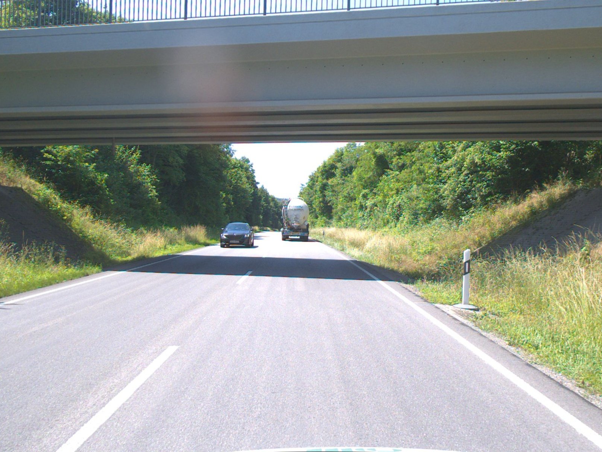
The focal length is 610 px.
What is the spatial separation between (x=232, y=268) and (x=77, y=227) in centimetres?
1339

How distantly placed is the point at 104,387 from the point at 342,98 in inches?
560

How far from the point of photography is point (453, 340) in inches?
317

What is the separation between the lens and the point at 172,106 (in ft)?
64.8

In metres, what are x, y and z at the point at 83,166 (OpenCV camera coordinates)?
(-12.00, -3.15, 34.02)

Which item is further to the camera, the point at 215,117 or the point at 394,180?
the point at 394,180

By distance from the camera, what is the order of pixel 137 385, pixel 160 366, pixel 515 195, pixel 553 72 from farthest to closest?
1. pixel 515 195
2. pixel 553 72
3. pixel 160 366
4. pixel 137 385

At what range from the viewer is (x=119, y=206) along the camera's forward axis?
120ft

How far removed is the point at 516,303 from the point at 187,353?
7671 millimetres

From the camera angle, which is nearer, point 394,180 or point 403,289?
point 403,289

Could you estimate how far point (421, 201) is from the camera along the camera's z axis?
39.9 m

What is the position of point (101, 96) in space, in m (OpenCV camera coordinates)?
(-6.71, -4.13, 20.63)

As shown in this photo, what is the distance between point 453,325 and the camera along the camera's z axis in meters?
9.34

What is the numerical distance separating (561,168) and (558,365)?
81.1ft

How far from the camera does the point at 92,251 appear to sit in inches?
1149

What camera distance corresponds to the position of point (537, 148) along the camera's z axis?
27.0m

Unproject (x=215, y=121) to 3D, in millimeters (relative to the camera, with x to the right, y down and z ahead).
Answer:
(-3052, -3544, 21758)

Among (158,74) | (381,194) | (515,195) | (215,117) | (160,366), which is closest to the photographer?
(160,366)

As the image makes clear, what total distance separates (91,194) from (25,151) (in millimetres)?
4037

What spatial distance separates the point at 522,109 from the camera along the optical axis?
19287 mm

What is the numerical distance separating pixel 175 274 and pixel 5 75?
9.82 metres

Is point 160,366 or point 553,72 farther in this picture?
point 553,72

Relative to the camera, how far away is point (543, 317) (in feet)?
34.7
